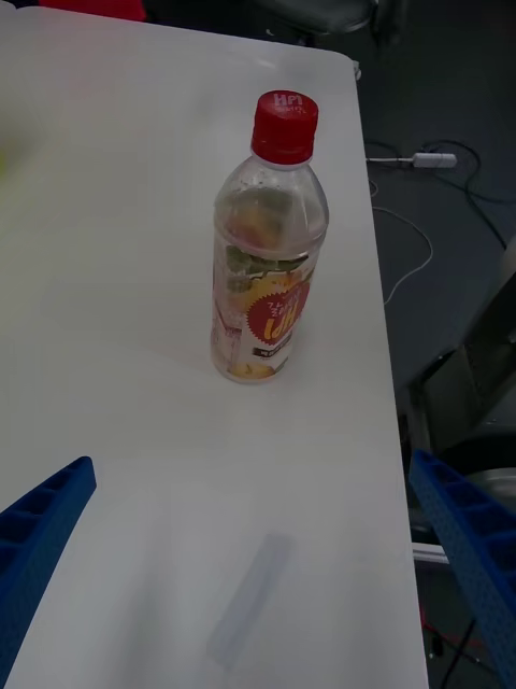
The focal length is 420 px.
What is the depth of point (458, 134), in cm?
217.5
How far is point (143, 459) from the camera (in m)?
0.304
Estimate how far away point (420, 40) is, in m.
2.820
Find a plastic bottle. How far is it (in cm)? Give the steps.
Position in the image: (271, 226)
Edges: (215, 235), (323, 237)
Span in pixels = √((323 − 215)² + (237 − 235)²) = 108 px
Physical span ≈ 6.3 cm
Depth = focal length × physical span ÷ span in pixels = 420 × 6.3 ÷ 108 = 24.5 cm
